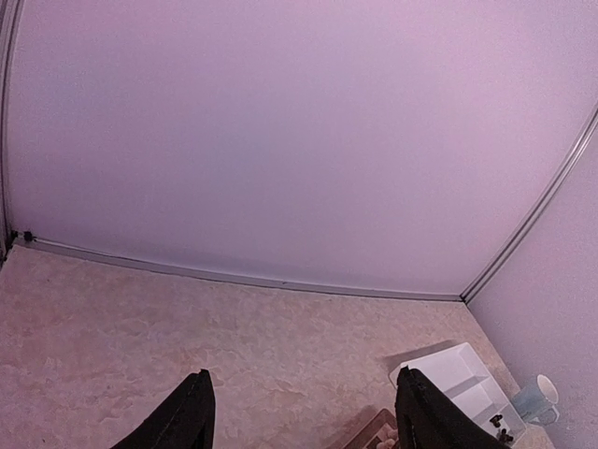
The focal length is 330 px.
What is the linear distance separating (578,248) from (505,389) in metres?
0.42

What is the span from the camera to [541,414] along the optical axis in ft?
1.64

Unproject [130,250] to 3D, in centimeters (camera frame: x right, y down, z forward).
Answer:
(-28.8, 4.3, 51.0)

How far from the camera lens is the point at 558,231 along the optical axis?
72.4cm

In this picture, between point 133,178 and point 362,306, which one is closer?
point 133,178

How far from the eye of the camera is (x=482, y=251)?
2.728 ft

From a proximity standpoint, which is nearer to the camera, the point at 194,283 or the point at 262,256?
the point at 194,283

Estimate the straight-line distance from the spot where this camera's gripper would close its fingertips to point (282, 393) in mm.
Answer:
390

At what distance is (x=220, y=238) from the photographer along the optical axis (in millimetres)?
551

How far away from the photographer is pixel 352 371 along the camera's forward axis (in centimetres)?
52.1

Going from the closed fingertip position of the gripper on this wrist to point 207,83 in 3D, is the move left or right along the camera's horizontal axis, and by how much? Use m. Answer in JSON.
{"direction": "left", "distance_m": 0.120}

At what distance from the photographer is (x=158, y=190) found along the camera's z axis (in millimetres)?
460

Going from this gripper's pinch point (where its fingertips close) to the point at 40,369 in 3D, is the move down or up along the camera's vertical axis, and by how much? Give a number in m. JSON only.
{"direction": "down", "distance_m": 0.125}

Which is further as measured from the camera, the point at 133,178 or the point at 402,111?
the point at 402,111

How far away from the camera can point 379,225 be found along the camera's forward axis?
0.64 metres

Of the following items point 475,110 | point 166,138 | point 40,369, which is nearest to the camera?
point 40,369

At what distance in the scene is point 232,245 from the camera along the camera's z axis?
56.6 centimetres

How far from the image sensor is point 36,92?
1.011 feet

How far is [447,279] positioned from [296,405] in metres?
0.61

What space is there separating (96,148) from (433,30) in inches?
20.40

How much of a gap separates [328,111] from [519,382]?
35.01 inches

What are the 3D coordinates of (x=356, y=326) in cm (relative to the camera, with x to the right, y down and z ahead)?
(11.0, 19.9, 61.9)

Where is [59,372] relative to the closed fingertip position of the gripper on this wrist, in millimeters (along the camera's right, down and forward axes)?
(-296, 130, 205)

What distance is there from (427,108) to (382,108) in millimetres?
88

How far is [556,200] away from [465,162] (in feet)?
1.38

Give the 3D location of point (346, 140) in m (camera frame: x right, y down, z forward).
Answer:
(0.072, -0.131, 0.500)

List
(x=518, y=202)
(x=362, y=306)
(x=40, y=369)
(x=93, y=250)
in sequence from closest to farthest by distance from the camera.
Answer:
(x=40, y=369) → (x=93, y=250) → (x=362, y=306) → (x=518, y=202)
